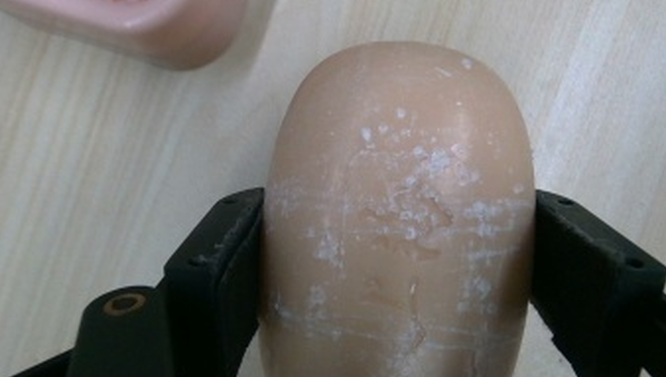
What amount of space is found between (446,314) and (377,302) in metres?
0.012

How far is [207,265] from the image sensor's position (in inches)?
2.66

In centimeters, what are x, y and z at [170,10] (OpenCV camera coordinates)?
(-4.2, -4.6, 11.2)

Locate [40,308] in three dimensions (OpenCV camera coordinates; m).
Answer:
(-0.102, 0.042, 0.153)

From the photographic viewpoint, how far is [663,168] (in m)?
0.135

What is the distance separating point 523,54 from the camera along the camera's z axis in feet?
0.450

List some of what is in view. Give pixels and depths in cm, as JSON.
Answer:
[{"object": "dish", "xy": [136, 2], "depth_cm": 11.5}]

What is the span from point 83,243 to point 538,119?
0.160 meters

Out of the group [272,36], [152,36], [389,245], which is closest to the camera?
[389,245]

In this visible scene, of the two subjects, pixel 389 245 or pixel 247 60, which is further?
pixel 247 60

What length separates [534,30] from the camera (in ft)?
0.448

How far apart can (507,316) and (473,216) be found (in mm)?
21

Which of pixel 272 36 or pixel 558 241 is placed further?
pixel 272 36

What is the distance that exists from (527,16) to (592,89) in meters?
0.032

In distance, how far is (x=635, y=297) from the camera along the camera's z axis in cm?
6.4

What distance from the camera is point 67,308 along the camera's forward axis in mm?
152

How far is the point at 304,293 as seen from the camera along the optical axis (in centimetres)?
7.6

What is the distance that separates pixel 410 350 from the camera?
72 mm
